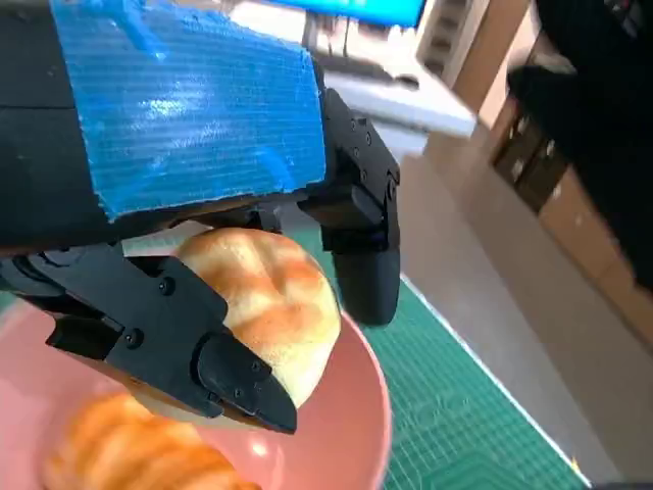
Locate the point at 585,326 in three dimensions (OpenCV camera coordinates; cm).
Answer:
(125.1, 37.7, 190.7)

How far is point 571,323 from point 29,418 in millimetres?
2185

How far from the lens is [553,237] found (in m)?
2.624

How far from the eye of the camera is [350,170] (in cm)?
12.5

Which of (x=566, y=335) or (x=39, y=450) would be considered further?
(x=566, y=335)

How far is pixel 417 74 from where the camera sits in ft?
4.656

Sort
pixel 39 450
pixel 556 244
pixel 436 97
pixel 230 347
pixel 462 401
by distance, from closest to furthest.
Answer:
pixel 230 347, pixel 39 450, pixel 462 401, pixel 436 97, pixel 556 244

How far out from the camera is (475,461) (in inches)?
11.89

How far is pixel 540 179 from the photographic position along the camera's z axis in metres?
2.833

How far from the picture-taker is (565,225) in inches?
99.66

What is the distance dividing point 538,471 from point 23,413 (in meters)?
0.344

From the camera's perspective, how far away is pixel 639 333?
195.7cm

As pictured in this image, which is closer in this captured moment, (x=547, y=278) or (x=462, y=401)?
(x=462, y=401)

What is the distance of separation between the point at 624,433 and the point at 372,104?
1.459 metres

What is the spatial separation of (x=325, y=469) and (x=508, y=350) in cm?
163.0

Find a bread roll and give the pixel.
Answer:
(271,295)

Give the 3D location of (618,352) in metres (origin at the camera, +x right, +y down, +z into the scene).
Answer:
(1.338, 0.478, 1.805)

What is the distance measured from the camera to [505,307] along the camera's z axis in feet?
6.125
